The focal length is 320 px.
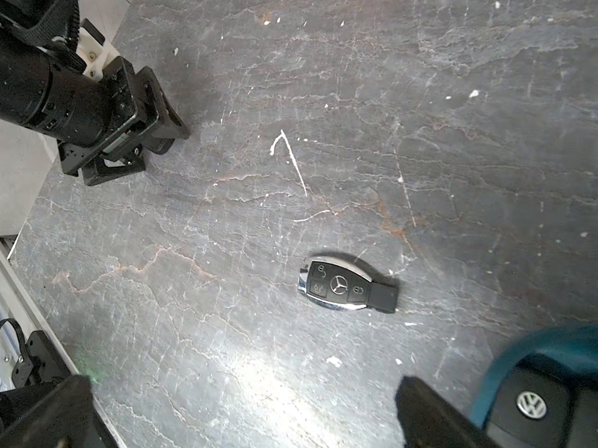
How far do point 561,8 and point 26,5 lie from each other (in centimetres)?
36.3

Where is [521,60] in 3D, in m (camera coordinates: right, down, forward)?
(0.157, -0.111, 0.252)

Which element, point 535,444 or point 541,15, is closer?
point 535,444

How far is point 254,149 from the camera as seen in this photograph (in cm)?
31.4

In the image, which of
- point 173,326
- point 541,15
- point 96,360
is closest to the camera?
point 541,15

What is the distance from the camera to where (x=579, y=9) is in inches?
9.71

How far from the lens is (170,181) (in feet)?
1.13

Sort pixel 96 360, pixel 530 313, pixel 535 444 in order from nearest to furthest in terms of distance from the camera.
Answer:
pixel 535 444 < pixel 530 313 < pixel 96 360

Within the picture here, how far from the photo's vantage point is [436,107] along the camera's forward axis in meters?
0.27

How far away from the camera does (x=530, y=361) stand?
0.695 feet

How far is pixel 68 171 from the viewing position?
0.866ft

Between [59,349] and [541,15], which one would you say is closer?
[541,15]

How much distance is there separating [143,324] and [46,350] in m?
0.15

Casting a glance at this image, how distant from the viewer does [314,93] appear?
0.30 meters

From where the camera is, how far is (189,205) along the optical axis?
1.078 ft

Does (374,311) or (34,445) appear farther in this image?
(374,311)

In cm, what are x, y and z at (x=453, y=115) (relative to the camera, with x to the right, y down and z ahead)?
(11.5, -7.9, 26.1)

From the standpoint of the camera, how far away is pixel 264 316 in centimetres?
28.0

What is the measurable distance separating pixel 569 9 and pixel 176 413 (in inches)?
17.11

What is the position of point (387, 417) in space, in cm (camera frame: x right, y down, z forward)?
(5.9, 12.6, 23.9)

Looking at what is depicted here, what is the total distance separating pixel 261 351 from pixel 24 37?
283mm

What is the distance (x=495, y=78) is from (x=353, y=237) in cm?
15.0

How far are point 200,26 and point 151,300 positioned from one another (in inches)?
12.38
